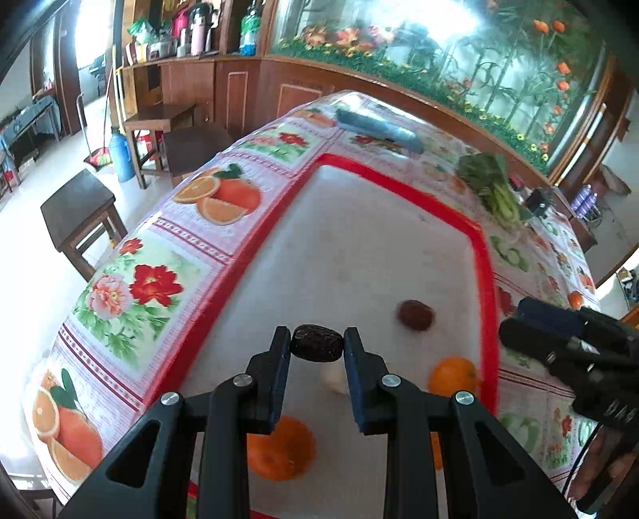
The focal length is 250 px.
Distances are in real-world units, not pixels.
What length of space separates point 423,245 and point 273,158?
186 millimetres

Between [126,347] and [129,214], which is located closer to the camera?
[126,347]

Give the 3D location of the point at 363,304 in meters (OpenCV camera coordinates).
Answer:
(0.034, 0.025, 0.179)

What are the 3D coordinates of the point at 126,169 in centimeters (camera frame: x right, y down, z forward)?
(-119.5, -63.2, 111.1)

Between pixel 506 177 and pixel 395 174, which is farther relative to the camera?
pixel 506 177

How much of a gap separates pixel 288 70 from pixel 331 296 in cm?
127.5

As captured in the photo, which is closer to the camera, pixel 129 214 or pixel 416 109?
pixel 416 109

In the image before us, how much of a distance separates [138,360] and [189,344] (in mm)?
46

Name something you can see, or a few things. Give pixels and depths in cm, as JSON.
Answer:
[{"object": "dark wrinkled date", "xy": [317, 348], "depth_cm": 11.0}, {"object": "flower-and-fruit print tablecloth", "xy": [131, 296], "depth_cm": 13.6}]

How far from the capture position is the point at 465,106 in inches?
34.25

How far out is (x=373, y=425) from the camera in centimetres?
6.4

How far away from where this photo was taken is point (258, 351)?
144mm

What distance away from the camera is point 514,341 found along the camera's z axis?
3.97 inches

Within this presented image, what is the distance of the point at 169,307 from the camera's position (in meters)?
0.143

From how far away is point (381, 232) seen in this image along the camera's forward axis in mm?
228

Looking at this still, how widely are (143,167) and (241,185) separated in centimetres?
154.5

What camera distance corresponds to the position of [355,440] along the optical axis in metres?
0.123

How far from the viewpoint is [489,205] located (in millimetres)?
331
